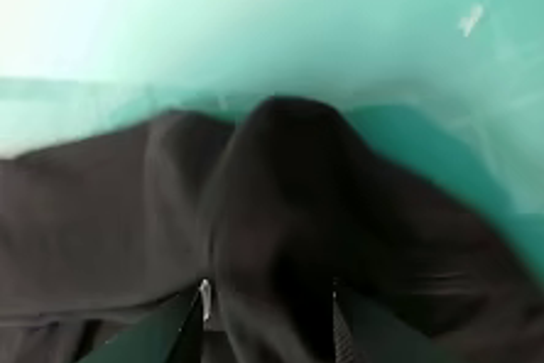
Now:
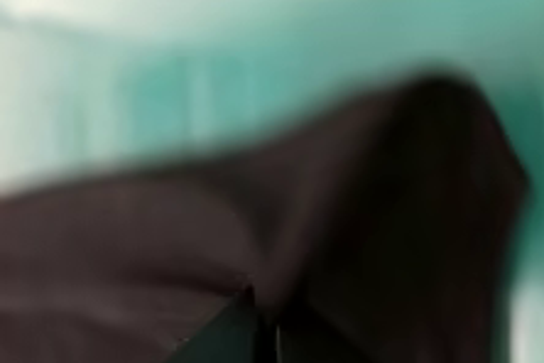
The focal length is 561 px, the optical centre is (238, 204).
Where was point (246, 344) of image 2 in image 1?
on the gripper
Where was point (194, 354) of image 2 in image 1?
on the gripper
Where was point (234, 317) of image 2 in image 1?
on the gripper
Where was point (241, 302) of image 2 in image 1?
on the gripper
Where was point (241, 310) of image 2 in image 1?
on the gripper
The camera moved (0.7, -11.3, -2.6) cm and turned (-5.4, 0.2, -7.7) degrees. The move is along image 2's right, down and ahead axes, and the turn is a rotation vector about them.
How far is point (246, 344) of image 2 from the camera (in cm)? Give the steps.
Match in image 1: it moves with the camera, so can't triangulate
Estimated depth ~ 12.3 cm
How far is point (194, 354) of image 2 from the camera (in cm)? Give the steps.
Match in image 1: it moves with the camera, so can't triangulate
Estimated depth ~ 11.7 cm
